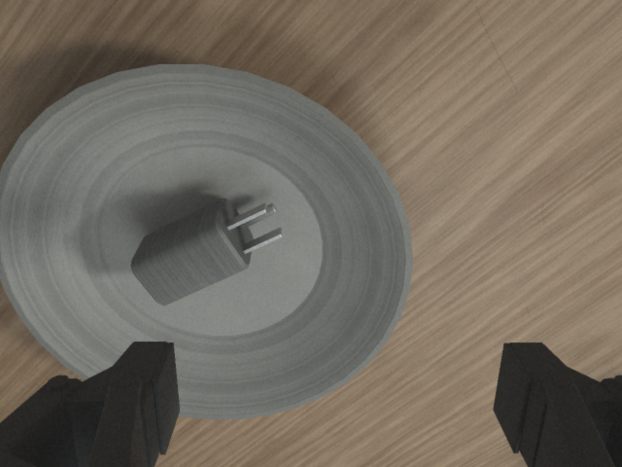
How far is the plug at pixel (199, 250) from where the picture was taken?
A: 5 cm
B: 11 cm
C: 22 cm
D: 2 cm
C: 22 cm
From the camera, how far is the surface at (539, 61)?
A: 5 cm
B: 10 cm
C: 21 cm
C: 21 cm
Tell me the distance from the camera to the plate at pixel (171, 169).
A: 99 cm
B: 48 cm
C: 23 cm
C: 23 cm
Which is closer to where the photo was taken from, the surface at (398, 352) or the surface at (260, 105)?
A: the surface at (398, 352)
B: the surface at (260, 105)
B: the surface at (260, 105)
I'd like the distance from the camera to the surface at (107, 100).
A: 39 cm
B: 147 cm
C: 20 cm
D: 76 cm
C: 20 cm
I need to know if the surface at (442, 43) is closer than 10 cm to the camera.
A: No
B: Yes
A: No
